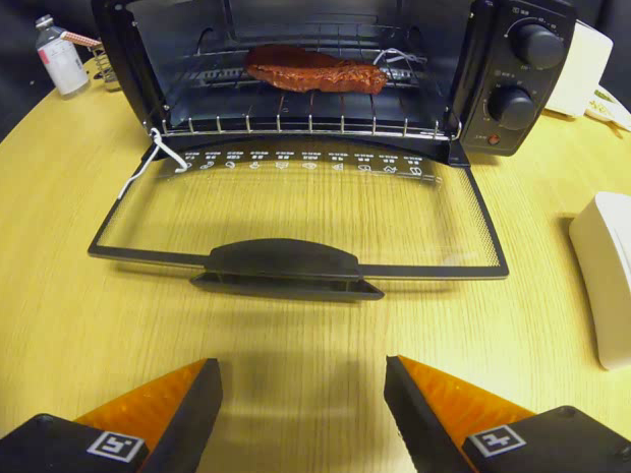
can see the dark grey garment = no
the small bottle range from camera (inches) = 12.3
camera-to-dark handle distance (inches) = 7.2
